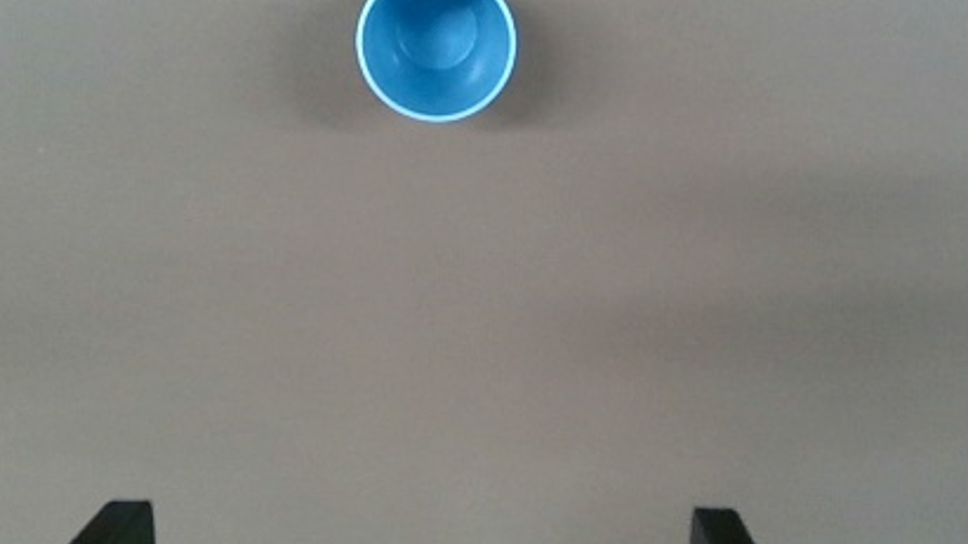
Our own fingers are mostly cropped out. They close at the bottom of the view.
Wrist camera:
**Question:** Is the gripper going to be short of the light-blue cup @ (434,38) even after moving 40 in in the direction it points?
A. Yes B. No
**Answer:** B

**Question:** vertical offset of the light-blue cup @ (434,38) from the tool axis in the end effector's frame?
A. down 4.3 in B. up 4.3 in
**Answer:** B

